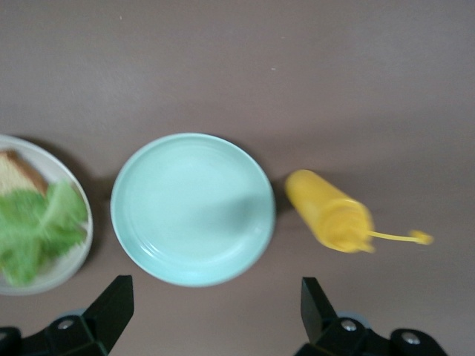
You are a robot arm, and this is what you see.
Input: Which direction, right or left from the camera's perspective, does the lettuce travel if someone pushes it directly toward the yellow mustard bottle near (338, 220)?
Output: right
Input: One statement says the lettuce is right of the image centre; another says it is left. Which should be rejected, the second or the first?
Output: the first
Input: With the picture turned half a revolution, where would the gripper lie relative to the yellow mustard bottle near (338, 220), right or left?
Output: right
